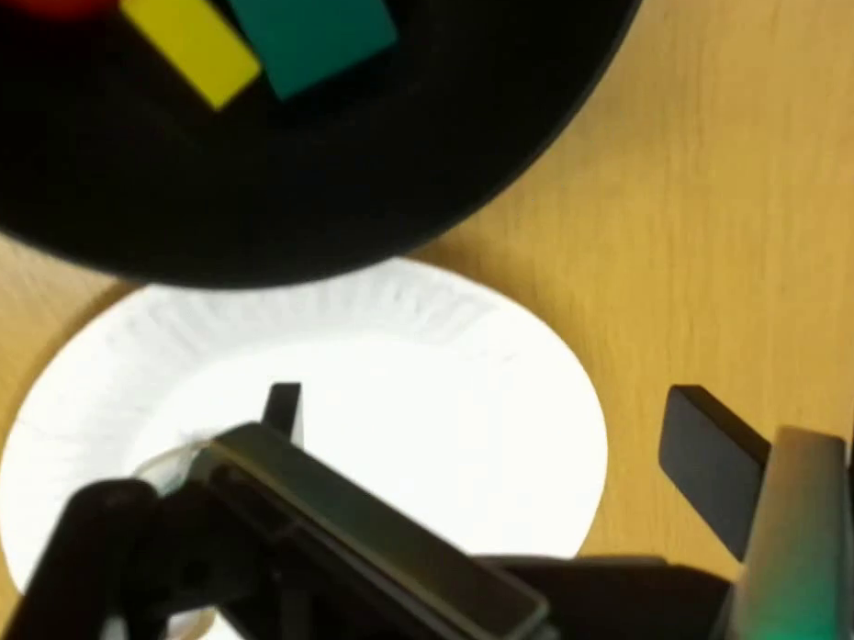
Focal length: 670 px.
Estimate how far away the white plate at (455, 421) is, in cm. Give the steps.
Physical size: about 21.7 cm
Opposite edges: (8, 437), (598, 401)
Size in pixels = sqrt((598 - 8)^2 + (437 - 401)^2) = 591 px
Depth = focal length * physical size / size in pixels = 670 * 21.7 / 591 = 24.6 cm
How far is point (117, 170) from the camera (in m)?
0.183
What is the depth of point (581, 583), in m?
0.090
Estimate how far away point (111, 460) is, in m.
0.242
